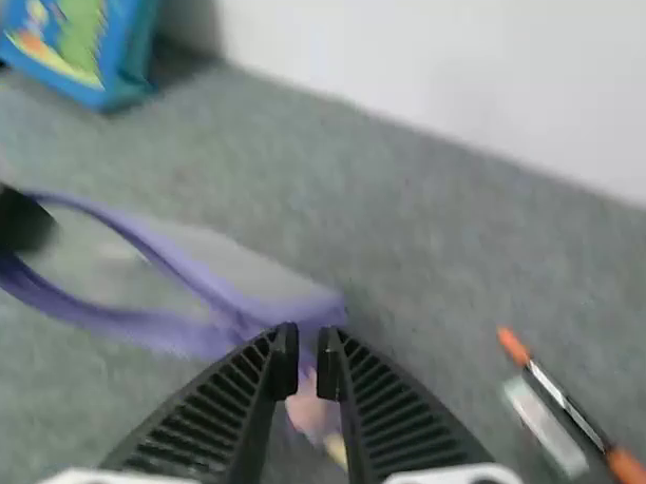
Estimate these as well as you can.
For this image, determine the depth of the orange pen near [548, 384]. Give it in inches.
12.4
how far away is the spot at [445, 146] from the camera in this shot
Give it in inches.
19.1
Can you estimate how far the orange pen near [548, 384] is from the spot at [585, 26]? Give it in inches.
10.6
Guess how far the spot at [477, 238] is from the lens. Give it in inches.
15.9
How long would a straight line from the spot at [491, 39] to the spot at [477, 238] be? Give it in inches.
6.8
Of the spot at [416, 188] and the spot at [585, 26], which is a longer way from the camera?
spot at [416, 188]
How far away from the viewer does the spot at [232, 237] sit? Give it in inches.
16.1
